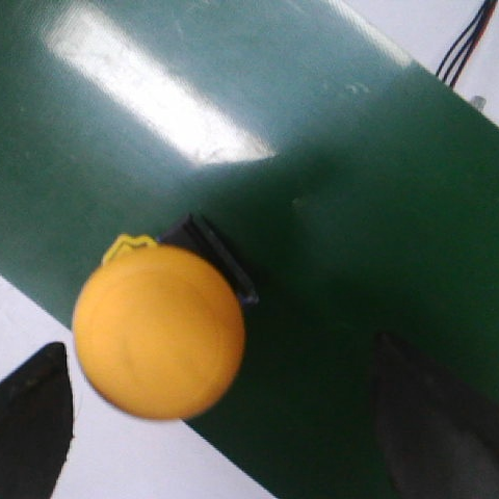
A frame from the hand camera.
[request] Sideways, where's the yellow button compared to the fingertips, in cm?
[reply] The side offset from the fingertips to the yellow button works out to 1.5 centimeters to the left.
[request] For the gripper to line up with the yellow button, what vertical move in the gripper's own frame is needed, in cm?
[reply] For the arm to point straight at the yellow button, its up/down shift in the gripper's own frame is 1.6 centimeters up.
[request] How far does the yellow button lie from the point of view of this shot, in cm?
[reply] The yellow button lies at roughly 10.7 centimeters from the camera.
